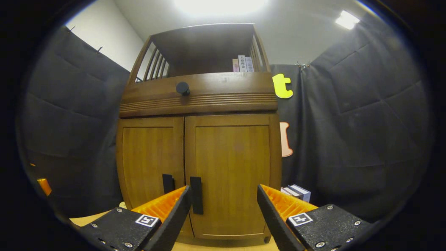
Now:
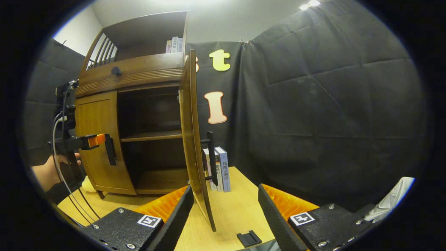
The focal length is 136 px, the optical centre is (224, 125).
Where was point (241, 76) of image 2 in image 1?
[304, 104]
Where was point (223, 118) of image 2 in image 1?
[289, 151]
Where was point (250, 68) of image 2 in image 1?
[316, 94]
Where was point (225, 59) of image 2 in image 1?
[287, 85]
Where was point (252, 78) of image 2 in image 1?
[320, 105]
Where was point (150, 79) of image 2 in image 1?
[235, 104]
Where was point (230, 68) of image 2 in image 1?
[293, 95]
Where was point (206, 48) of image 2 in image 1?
[265, 72]
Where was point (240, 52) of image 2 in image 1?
[300, 77]
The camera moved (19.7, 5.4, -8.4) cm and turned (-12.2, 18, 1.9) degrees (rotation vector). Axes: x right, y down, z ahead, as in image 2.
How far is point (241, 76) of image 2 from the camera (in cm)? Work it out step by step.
In image 1: (304, 104)
Lens distortion: too large to triangulate
Depth ≈ 121.2 cm
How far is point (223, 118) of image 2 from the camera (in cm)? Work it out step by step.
In image 1: (289, 151)
Lens distortion: too large to triangulate
Depth ≈ 122.0 cm
